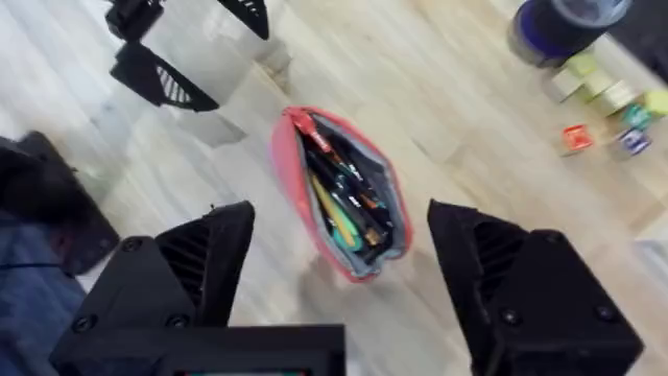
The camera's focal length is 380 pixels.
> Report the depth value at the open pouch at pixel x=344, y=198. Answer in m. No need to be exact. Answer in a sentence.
From the lens, the open pouch at pixel x=344, y=198 is about 0.47 m away.
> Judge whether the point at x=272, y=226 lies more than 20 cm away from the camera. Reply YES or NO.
YES.
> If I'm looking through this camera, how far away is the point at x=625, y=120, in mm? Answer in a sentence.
The camera sees the point at x=625, y=120 at a depth of 484 mm.
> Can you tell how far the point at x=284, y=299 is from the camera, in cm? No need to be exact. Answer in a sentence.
The point at x=284, y=299 lies at roughly 48 cm from the camera.
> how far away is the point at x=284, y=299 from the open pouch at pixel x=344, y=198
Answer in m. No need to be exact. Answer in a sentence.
The distance from the open pouch at pixel x=344, y=198 to the point at x=284, y=299 is 0.15 m.
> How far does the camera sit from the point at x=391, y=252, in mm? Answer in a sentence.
The distance between the lens and the point at x=391, y=252 is 441 mm.
